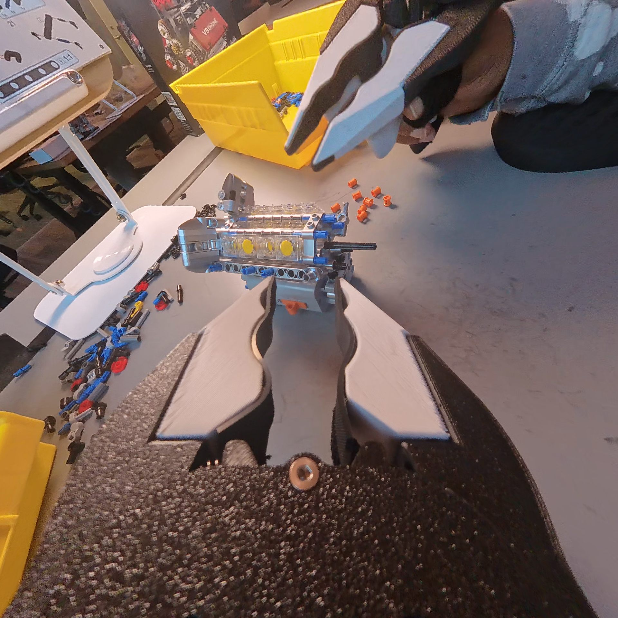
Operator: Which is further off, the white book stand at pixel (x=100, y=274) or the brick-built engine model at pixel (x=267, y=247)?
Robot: white book stand
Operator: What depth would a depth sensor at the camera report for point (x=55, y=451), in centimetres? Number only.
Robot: 21.7
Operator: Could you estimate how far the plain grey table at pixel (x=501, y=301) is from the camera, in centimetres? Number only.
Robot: 17.2
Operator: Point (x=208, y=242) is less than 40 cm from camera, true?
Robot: yes
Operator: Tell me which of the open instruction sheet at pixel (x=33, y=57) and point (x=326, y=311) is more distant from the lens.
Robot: open instruction sheet at pixel (x=33, y=57)
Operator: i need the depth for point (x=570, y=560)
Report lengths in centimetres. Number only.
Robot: 10.6
